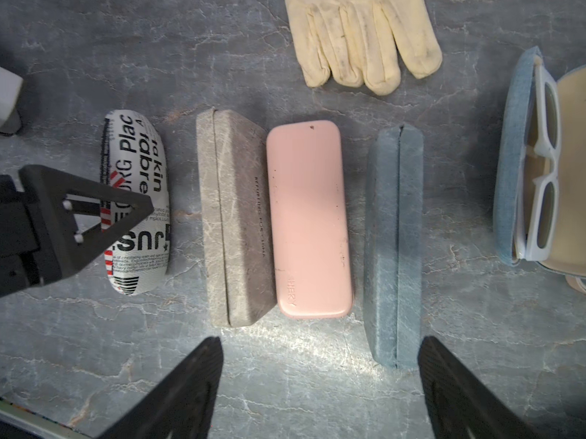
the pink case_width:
67 mm
